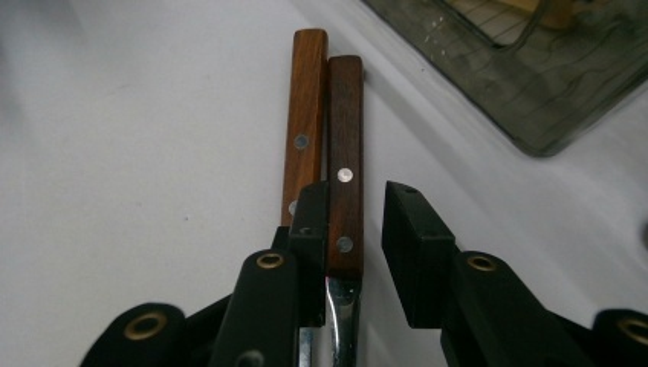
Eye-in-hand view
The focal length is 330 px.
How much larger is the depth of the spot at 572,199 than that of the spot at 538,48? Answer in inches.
0.8 in
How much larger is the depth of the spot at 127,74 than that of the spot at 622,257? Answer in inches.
1.9 in
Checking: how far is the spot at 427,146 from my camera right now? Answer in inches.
5.5 in
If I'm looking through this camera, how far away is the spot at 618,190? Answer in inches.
5.1 in
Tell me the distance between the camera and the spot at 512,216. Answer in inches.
5.0 in
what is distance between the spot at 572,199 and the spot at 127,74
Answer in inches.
8.2 in
